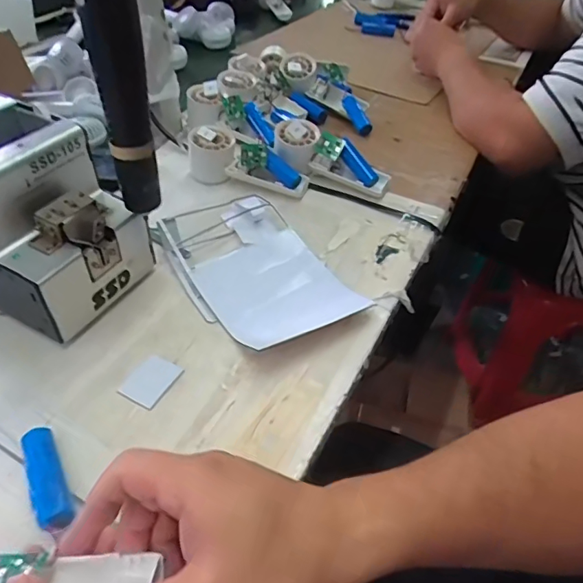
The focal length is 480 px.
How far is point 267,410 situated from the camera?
15.54 inches

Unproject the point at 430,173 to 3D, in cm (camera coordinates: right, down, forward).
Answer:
(18.5, -15.7, 64.4)

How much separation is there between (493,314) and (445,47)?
891mm

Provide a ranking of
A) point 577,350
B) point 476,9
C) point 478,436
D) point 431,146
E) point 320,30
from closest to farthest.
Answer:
1. point 478,436
2. point 431,146
3. point 476,9
4. point 320,30
5. point 577,350

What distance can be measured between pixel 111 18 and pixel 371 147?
44.2 cm

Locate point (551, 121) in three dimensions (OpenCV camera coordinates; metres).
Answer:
(0.332, -0.217, 0.617)

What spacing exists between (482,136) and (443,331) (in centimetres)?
74.3

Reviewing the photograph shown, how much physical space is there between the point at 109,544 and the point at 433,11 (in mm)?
1081

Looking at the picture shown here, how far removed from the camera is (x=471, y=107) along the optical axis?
0.718 m

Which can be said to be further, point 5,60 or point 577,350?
point 577,350

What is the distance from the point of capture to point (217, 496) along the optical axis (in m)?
0.237

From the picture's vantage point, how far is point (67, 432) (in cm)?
37.6

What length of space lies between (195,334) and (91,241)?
0.401ft

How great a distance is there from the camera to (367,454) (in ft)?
1.798

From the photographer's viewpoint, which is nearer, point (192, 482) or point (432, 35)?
point (192, 482)

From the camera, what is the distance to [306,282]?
0.495 meters

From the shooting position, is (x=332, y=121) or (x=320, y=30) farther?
(x=320, y=30)

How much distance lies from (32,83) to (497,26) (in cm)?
89.2

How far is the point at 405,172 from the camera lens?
2.112 ft

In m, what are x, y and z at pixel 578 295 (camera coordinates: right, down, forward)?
(0.511, 0.007, 0.860)

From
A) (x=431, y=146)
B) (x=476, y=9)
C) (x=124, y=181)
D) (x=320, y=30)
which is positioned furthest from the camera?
(x=320, y=30)

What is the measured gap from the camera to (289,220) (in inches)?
21.62

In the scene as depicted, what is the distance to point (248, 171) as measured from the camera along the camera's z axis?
0.608 m
